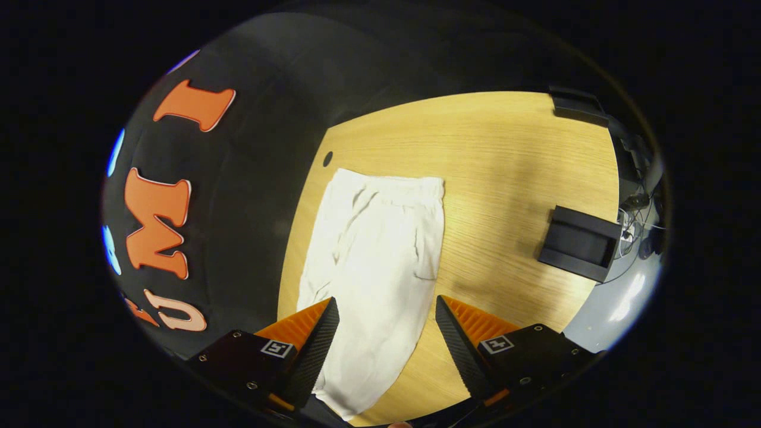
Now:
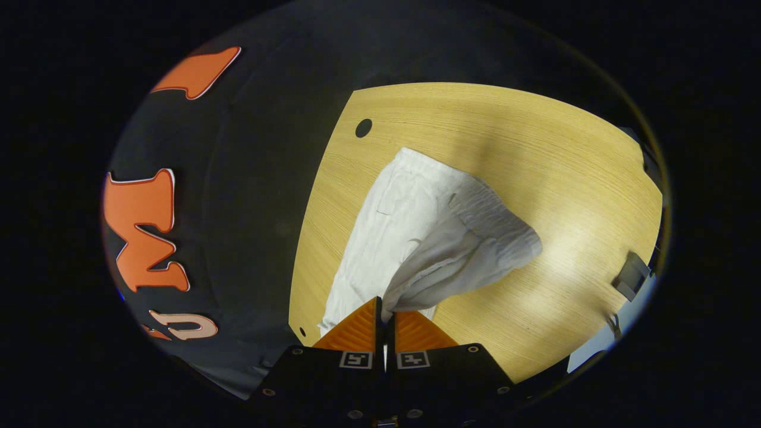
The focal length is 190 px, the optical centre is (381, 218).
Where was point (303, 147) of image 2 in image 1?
[287, 176]
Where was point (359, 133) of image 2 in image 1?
[325, 163]
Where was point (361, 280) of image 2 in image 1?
[312, 273]
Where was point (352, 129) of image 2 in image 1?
[321, 161]
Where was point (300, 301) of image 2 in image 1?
[283, 310]
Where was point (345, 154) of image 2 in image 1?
[315, 181]
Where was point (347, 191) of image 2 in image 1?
[314, 207]
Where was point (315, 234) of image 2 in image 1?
[294, 246]
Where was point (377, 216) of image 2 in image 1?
[324, 219]
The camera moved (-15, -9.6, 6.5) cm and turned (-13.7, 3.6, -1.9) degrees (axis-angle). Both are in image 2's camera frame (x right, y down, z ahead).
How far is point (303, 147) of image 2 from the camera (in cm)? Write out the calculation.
In image 1: (287, 176)
Lens distortion: too large to triangulate
Depth by eye ≈ 47.8 cm
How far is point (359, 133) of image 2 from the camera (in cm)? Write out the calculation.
In image 1: (325, 163)
Lens distortion: too large to triangulate
Depth by eye ≈ 43.4 cm
